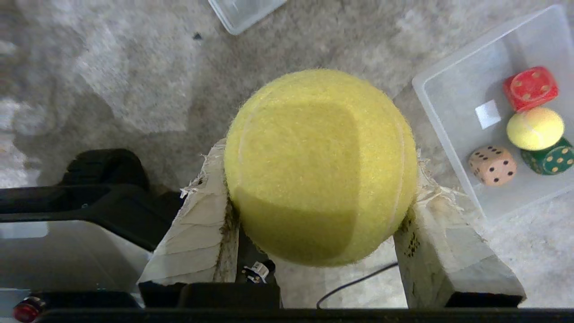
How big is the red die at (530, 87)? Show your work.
Actual span ≈ 5.4 cm
Endpoints: (523, 70), (538, 105)
Apparent span = √((538 - 523)² + (105 - 70)²) = 38 px
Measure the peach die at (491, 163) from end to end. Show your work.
Actual span ≈ 6.7 cm
Endpoints: (481, 147), (504, 183)
Apparent span = √((504 - 481)² + (183 - 147)²) = 43 px
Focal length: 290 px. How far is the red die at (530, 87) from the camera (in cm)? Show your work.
Depth = focal length × actual span / apparent span = 290 × 5.4 / 38 = 41.2 cm
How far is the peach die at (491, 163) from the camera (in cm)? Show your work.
Depth = focal length × actual span / apparent span = 290 × 6.7 / 43 = 45.2 cm
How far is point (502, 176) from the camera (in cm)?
45.0
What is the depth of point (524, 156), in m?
0.469
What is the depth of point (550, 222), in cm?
53.8
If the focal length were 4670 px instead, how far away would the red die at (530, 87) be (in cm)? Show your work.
Depth = focal length × actual span / apparent span = 4670 × 5.4 / 38 = 663.6 cm
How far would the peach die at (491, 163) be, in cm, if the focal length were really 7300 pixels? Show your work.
Depth = focal length × actual span / apparent span = 7300 × 6.7 / 43 = 1137.4 cm
